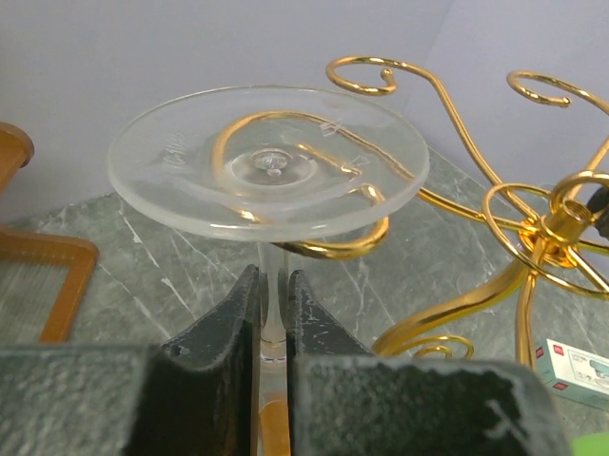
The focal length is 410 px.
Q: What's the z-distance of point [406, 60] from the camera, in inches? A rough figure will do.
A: 32 inches.
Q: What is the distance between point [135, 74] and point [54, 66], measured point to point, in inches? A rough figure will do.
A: 3 inches.
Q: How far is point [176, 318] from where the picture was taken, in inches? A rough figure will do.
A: 17 inches.
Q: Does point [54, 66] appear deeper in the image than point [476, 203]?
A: No.
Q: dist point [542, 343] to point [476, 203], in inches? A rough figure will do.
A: 12 inches.
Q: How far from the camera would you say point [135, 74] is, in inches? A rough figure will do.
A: 18 inches.
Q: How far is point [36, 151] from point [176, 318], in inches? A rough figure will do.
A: 10 inches.
